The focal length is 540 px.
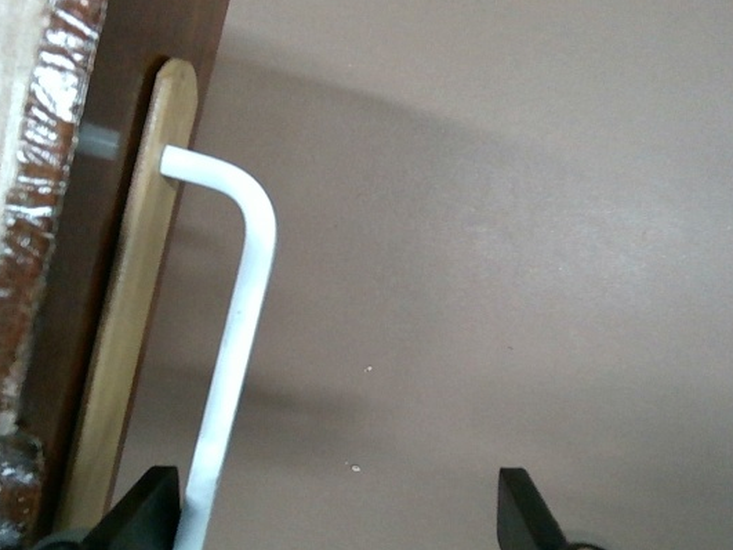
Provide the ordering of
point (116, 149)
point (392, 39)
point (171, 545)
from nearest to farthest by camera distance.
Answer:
point (116, 149), point (171, 545), point (392, 39)

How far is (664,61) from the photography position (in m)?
0.28

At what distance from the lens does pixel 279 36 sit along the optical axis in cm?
27.5

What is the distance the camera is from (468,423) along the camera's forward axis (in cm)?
28.6

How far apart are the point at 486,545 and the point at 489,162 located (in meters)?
0.21

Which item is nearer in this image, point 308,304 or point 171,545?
point 171,545

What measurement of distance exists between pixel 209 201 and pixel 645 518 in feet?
0.97

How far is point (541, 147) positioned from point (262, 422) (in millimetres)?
207

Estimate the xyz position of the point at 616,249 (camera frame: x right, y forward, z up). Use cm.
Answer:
(13.5, 28.6, 1.4)

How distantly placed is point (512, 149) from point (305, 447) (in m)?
0.19

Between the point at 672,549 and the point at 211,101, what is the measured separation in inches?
13.83

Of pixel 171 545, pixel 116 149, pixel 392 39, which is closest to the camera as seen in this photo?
pixel 116 149

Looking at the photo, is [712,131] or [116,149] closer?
[116,149]

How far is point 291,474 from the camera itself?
0.28 metres

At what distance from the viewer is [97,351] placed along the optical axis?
13.0 cm

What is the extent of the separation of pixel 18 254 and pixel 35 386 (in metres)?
0.03

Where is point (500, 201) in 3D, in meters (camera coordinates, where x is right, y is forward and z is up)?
(0.071, 0.283, 0.039)

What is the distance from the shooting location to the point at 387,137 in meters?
0.28

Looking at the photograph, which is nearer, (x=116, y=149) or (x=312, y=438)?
(x=116, y=149)

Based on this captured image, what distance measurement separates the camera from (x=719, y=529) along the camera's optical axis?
294mm

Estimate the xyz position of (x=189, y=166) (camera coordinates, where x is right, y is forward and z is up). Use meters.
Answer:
(-0.042, 0.129, 0.026)

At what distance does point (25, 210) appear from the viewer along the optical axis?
10.1 cm

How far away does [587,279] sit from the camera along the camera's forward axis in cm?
28.6
